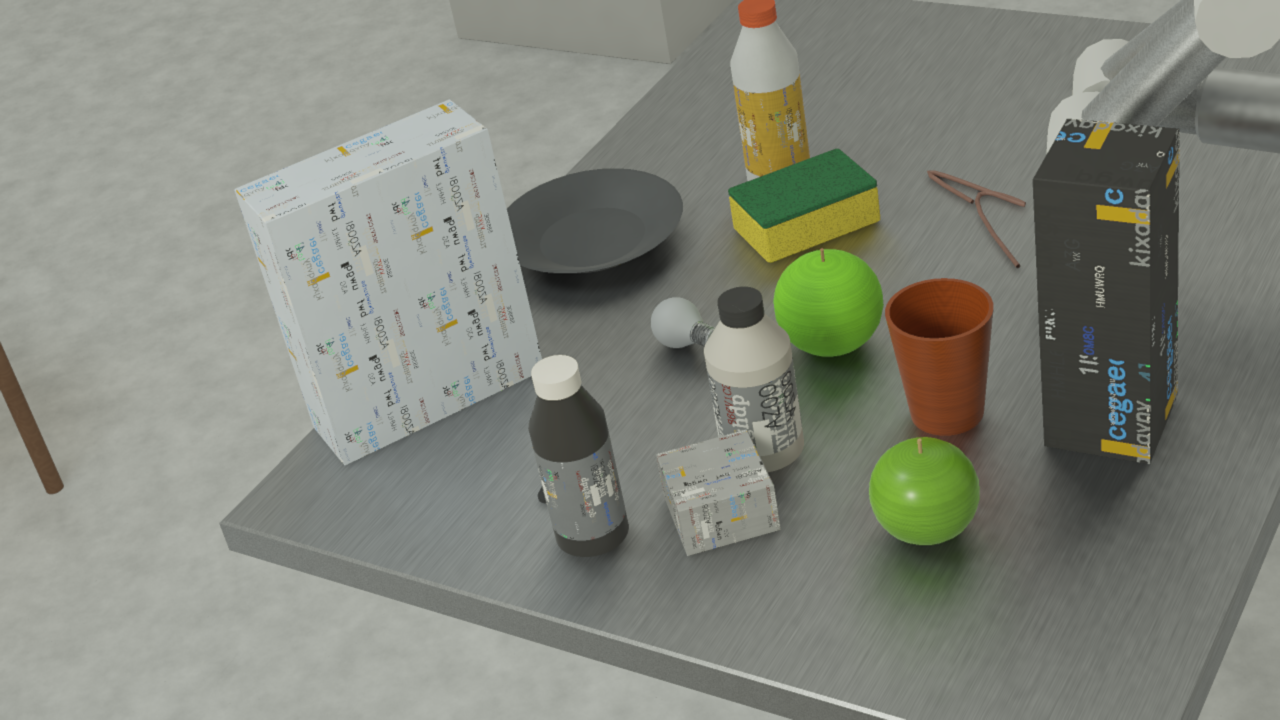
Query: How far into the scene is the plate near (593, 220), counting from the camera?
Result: Looking through the camera, the plate near (593, 220) is about 160 centimeters away.
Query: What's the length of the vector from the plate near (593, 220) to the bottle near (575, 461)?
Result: The estimated distance from the bottle near (575, 461) to the plate near (593, 220) is 42 centimeters.
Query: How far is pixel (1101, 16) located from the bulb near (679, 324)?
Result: The 3D distance between pixel (1101, 16) and the bulb near (679, 324) comes to 240 centimeters.
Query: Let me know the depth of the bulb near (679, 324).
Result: The distance from the camera to the bulb near (679, 324) is 142 centimeters.
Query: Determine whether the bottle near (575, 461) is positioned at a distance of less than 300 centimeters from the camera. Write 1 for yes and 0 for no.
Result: 1
